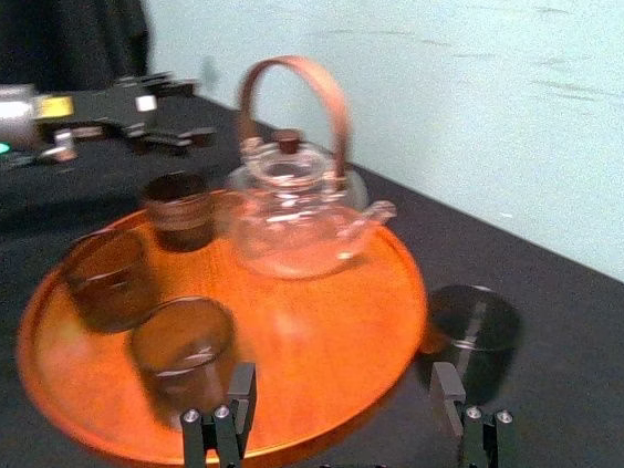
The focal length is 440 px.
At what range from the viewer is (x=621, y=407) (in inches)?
11.42

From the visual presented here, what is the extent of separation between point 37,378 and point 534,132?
48.0cm

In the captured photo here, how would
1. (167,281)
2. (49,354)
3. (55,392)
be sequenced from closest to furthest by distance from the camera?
1. (55,392)
2. (49,354)
3. (167,281)

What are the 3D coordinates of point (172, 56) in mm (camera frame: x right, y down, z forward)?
(-313, -396, 994)

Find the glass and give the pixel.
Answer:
[472,328]

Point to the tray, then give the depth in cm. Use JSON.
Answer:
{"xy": [338, 328], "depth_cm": 35.6}

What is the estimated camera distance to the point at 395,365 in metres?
0.320

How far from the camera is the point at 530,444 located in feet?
0.884

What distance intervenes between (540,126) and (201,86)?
717mm

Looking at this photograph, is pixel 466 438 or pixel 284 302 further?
pixel 284 302

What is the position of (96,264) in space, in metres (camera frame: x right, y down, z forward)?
(-0.186, 0.027, 0.382)

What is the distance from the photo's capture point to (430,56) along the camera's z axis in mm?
493

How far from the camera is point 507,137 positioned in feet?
1.496

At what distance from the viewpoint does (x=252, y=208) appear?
39.0 cm

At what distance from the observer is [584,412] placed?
287mm

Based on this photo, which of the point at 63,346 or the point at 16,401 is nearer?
the point at 16,401

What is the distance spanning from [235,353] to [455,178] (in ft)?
1.196

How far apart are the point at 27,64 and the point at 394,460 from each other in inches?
44.92

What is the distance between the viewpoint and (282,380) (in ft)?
1.027
